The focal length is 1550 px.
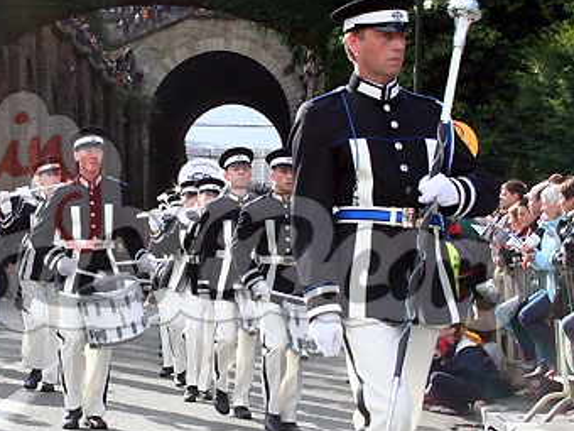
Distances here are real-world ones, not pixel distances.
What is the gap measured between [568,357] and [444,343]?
195 cm

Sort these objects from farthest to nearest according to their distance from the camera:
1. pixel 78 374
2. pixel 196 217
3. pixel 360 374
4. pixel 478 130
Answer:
pixel 478 130 > pixel 196 217 > pixel 78 374 > pixel 360 374

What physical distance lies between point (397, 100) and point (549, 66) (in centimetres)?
2539

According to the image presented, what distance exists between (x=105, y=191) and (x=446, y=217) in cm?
623

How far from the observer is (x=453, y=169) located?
673cm

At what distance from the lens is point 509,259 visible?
1496 centimetres

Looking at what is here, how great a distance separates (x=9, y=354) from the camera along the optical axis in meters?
19.3

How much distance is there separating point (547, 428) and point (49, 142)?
36.2 metres

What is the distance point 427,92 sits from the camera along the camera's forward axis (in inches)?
1404

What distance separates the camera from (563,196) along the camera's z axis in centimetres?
1400

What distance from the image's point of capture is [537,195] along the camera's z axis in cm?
1573

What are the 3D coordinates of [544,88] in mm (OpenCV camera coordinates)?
(5135, -2538, 31712)

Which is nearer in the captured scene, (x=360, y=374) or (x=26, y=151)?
(x=360, y=374)

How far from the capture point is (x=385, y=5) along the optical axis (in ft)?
21.6

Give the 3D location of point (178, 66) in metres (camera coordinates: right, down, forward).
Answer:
(-5.00, -6.84, 71.27)

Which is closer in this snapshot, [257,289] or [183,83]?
[257,289]

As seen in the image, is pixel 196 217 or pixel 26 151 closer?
pixel 196 217

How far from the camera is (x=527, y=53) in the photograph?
1313 inches

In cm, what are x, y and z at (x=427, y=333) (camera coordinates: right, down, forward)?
(58, 49, 649)

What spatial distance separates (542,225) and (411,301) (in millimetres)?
8638

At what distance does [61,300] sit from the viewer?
1225 cm

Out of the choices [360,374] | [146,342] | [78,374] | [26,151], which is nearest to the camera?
[360,374]

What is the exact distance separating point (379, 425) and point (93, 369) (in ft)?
19.5
